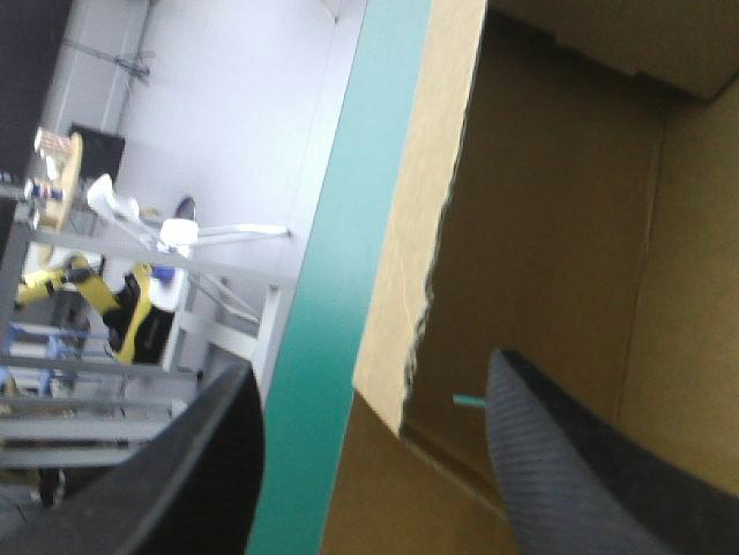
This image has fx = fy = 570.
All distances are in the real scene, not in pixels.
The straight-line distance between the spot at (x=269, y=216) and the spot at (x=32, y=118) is 277.5 centimetres.
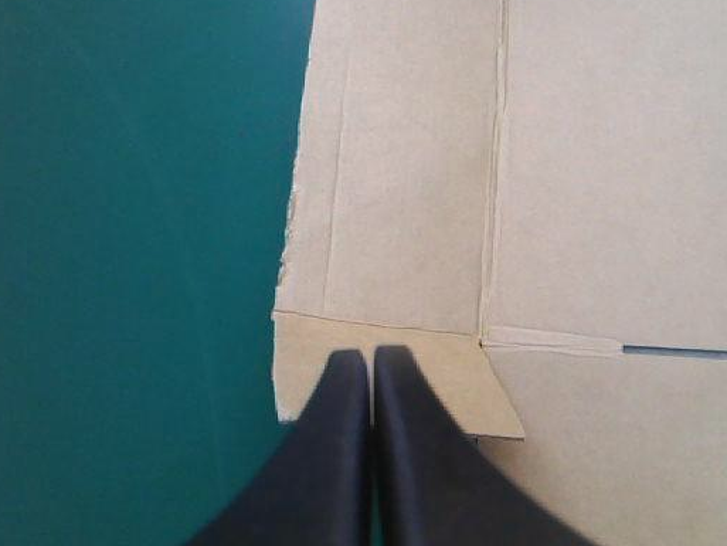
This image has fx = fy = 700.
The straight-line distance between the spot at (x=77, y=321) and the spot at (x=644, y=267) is 30.4 centimetres.
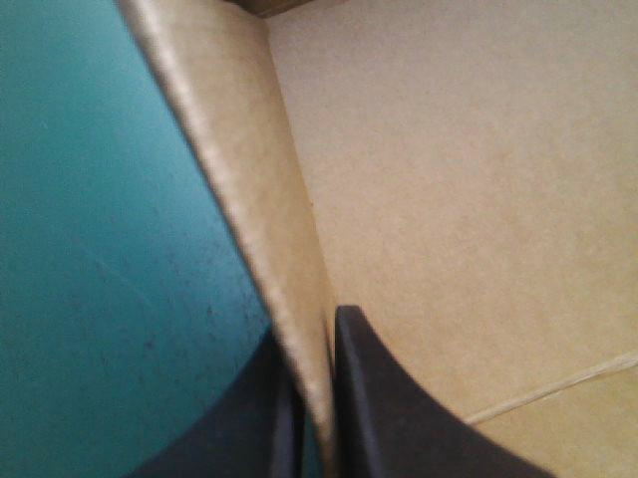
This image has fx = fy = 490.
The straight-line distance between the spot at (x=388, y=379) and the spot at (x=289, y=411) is 1.8 centimetres.
